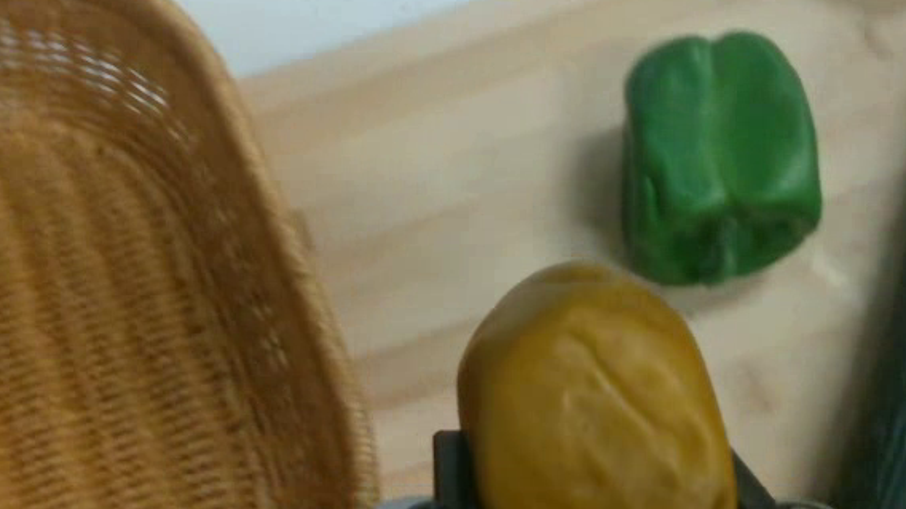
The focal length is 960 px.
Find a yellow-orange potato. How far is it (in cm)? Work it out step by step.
Location: (602, 442)
Edges: (475, 486), (723, 425)
Size in pixels = √((723 - 475)² + (486 - 425)²) = 255 px
Actual size ≈ 3.9 cm
Distance from the camera = focal length · actual size / size in pixels = 960 · 3.9 / 255 = 14.7 cm
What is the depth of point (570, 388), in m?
0.146
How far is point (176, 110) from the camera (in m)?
0.379
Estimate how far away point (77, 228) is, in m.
0.398
